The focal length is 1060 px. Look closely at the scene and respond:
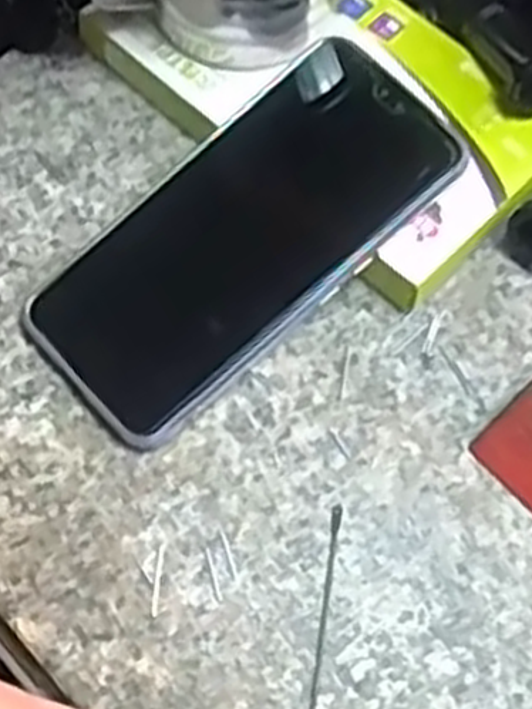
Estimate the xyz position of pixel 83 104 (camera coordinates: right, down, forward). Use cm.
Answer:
(-7.5, -9.9, 44.0)

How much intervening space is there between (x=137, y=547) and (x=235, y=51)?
0.193 m

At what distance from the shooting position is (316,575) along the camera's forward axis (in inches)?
14.12

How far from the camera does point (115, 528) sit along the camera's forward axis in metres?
0.362

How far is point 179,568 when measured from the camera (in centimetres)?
35.6

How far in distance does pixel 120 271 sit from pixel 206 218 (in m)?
0.037

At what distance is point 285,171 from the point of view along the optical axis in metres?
0.395

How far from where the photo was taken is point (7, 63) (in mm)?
448

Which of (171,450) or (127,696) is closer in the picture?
(127,696)

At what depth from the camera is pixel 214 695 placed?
338mm

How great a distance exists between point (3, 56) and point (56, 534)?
0.207 metres

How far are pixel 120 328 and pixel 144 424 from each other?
0.037 meters

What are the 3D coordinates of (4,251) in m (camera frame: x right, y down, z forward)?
(-0.101, -0.039, 0.409)

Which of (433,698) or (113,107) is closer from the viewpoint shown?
(433,698)

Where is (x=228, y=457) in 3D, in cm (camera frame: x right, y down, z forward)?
(-1.4, 3.7, 37.6)

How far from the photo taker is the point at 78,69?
1.470ft

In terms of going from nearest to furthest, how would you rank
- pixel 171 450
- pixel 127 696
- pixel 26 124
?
1. pixel 127 696
2. pixel 171 450
3. pixel 26 124

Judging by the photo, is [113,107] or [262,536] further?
[113,107]

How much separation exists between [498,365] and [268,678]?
144mm

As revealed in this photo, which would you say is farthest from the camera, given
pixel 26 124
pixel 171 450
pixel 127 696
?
pixel 26 124

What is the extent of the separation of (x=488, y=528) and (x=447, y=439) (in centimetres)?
3.6

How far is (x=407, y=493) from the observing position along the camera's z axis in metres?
0.374

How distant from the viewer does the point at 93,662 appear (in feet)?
1.118
